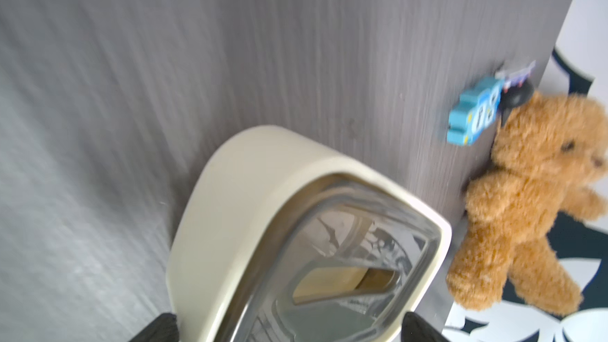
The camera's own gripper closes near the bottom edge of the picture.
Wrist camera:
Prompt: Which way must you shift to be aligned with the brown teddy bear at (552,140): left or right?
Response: The answer is right.

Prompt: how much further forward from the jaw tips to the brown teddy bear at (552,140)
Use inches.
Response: Approximately 9.1 inches.

